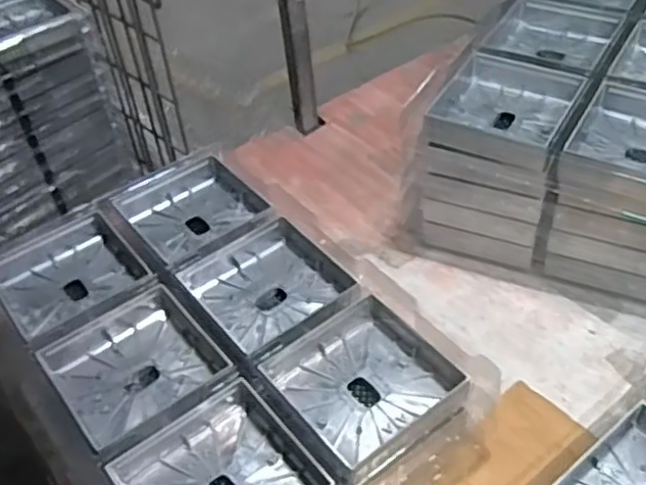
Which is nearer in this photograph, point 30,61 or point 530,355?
point 530,355

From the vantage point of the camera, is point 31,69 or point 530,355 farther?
point 31,69

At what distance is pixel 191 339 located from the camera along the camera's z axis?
687 mm

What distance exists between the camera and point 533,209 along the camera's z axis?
2.511 feet

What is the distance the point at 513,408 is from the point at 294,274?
0.267 meters

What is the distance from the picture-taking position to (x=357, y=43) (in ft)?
9.357

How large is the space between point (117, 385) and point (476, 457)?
1.142 feet

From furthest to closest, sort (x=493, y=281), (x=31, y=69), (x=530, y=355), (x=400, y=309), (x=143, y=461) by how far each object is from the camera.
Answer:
(x=31, y=69)
(x=493, y=281)
(x=530, y=355)
(x=400, y=309)
(x=143, y=461)

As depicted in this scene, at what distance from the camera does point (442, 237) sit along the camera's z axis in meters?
0.858

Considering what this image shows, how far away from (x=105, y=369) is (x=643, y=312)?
23.16 inches

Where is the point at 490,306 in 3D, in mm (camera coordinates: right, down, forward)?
(195, 75, 801)

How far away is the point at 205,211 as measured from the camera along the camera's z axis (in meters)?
0.835

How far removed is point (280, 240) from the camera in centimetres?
77.9

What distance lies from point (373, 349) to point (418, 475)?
0.126 m

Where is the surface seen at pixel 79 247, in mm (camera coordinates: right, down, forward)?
(-276, 7, 803)

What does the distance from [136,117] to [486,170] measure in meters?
0.806

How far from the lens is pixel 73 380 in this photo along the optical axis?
26.67 inches

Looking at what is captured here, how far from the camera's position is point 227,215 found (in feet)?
2.687

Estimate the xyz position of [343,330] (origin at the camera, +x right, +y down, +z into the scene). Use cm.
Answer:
(2.0, 8.6, 67.5)

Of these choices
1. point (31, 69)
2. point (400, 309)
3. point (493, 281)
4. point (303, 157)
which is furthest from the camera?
point (31, 69)

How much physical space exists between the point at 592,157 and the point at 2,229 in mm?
994

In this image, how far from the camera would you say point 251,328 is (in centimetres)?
69.3
